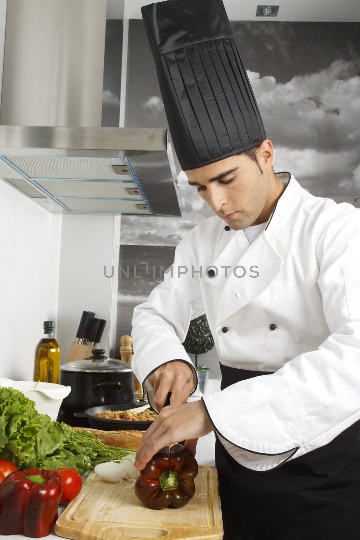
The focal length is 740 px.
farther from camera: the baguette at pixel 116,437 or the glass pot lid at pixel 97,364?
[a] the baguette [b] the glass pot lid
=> b
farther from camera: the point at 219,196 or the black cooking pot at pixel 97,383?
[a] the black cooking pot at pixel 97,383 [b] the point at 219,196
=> a
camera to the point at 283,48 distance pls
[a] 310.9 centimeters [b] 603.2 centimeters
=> a
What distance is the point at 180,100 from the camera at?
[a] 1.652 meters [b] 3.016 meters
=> a
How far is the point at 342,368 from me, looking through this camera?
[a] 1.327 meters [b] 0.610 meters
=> a
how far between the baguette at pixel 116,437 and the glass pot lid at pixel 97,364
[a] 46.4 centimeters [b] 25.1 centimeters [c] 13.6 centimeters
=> a
